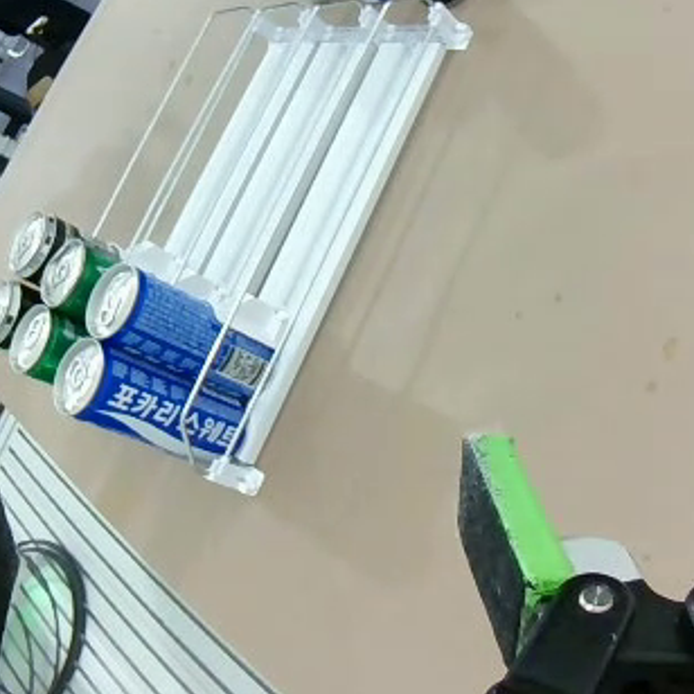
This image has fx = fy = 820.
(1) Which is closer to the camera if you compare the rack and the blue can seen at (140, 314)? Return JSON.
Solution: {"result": "blue can"}
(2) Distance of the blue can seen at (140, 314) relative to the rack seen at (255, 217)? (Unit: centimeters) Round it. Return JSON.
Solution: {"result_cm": 20}
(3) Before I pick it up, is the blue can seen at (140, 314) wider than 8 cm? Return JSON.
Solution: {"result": false}
